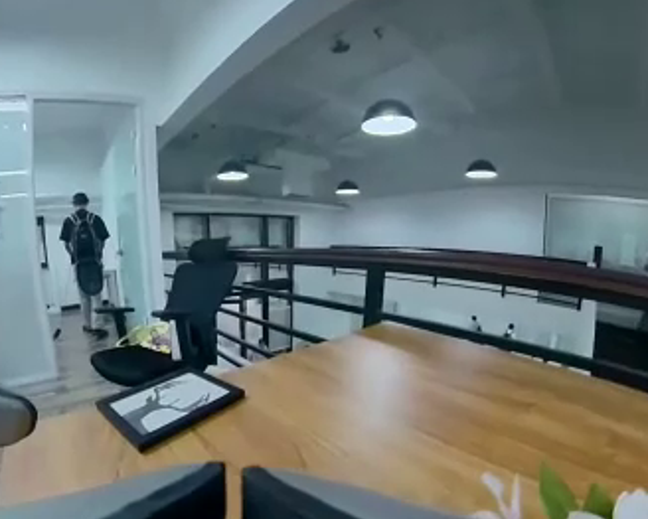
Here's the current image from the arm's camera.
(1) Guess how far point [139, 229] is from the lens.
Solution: Around 2369 millimeters.
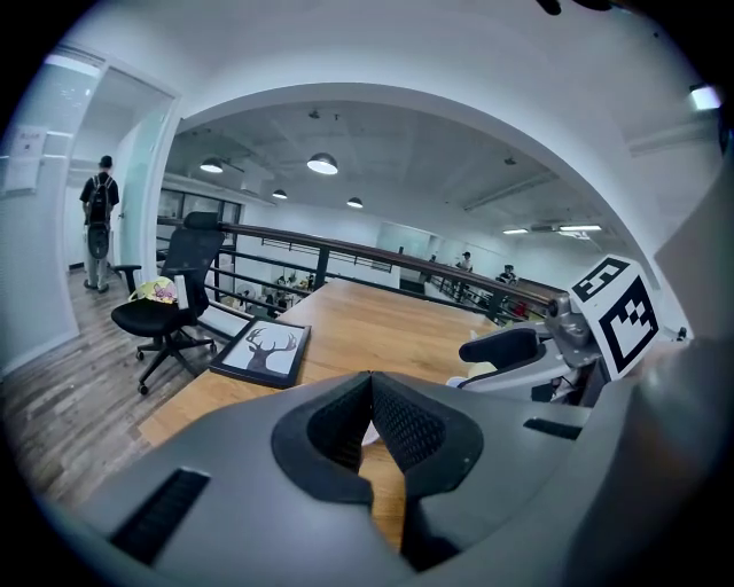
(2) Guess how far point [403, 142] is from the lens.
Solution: Around 3042 millimeters.
